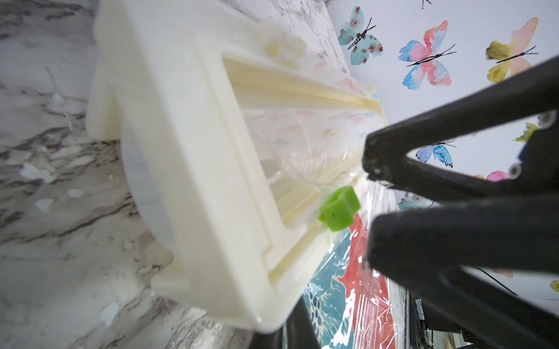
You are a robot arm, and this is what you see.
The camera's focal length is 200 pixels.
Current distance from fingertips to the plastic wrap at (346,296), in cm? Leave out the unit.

16.0

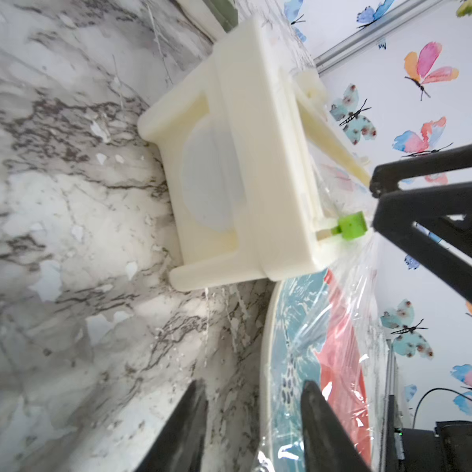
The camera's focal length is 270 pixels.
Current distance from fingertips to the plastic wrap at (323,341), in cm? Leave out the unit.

16.4

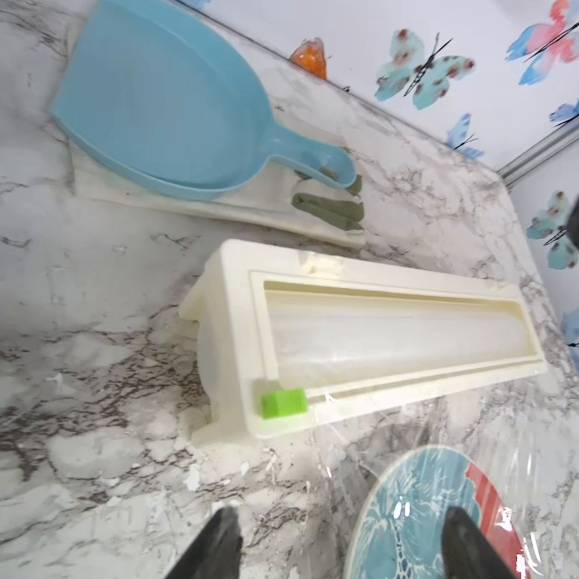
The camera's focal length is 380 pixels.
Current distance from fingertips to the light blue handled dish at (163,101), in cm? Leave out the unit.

28.7

